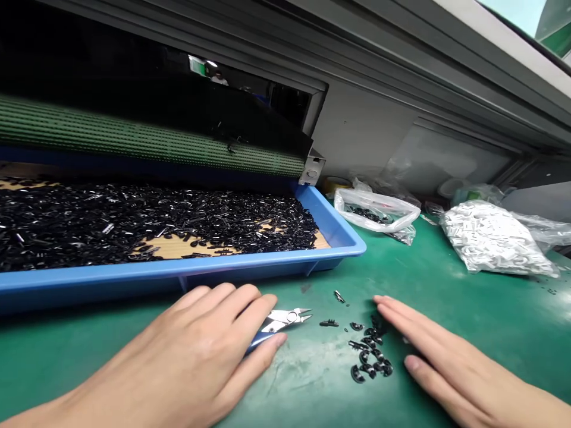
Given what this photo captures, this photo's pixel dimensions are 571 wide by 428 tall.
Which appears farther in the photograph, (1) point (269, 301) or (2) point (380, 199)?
(2) point (380, 199)

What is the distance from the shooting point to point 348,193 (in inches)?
17.65

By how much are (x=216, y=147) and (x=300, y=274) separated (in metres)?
0.289

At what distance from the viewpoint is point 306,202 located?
421 mm

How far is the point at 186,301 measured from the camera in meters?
0.189

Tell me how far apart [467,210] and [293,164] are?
47.4cm

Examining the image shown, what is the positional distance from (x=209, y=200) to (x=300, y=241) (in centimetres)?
20.3

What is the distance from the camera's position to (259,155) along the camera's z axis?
0.349 m

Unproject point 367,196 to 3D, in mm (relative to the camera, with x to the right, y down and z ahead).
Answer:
(196, -55, 426)

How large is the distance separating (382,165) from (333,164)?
0.580 feet

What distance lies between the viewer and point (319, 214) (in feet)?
1.198

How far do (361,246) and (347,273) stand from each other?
0.079m

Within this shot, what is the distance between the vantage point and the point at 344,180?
58.4 centimetres

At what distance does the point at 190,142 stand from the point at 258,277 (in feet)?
0.920

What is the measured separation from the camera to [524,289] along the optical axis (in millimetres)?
305

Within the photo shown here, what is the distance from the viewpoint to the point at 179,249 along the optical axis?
0.907 feet

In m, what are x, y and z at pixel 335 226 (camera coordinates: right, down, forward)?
(0.085, 0.028, 0.307)

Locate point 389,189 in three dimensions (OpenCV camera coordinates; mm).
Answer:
(332, -104, 552)

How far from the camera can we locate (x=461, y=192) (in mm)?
569
